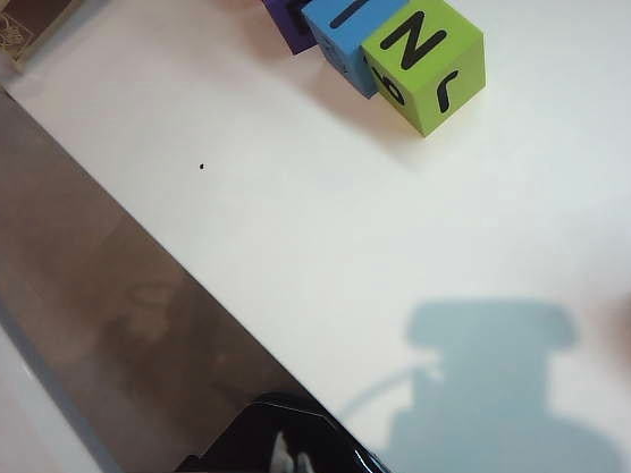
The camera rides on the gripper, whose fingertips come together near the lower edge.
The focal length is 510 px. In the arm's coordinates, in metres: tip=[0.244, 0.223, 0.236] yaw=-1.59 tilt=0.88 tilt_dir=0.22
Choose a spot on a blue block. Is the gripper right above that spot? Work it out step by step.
Blue block: at (341, 23)
Spot straight below the gripper: (431, 445)
Offset right in the picture ≈ -0.041 m
Offset up in the picture ≈ 0.242 m
Picture right, in the arm's axes = (cos(yaw), sin(yaw)) = (cos(-1.59), sin(-1.59)) = (-0.019, -1.000)
Picture up, in the arm's axes = (-sin(yaw), cos(yaw)) = (1.000, -0.019)
Move = offset right × picture right + offset up × picture up = -0.041 × (-0.019, -1.000) + 0.242 × (1.000, -0.019) = (0.243, 0.036) m
New position = tip + move = (0.244, 0.223) + (0.243, 0.036) = (0.487, 0.259) m
Distance to move = √(0.243² + 0.036²) = 0.246 m
Lined up (within 0.02 m)? 0.246 ≥ 0.02, so no
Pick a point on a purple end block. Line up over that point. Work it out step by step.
Purple end block: at (303, 40)
Spot straight below the gripper: (431, 445)
Offset right in the picture ≈ -0.081 m
Offset up in the picture ≈ 0.271 m
Picture right, in the arm's axes = (cos(yaw), sin(yaw)) = (cos(-1.59), sin(-1.59)) = (-0.019, -1.000)
Picture up, in the arm's axes = (-sin(yaw), cos(yaw)) = (1.000, -0.019)
Move = offset right × picture right + offset up × picture up = -0.081 × (-0.019, -1.000) + 0.271 × (1.000, -0.019) = (0.273, 0.076) m
New position = tip + move = (0.244, 0.223) + (0.273, 0.076) = (0.517, 0.299) m
Distance to move = √(0.273² + 0.076²) = 0.283 m
Lined up to begin with (within 0.02 m)? 0.283 ≥ 0.02, so no
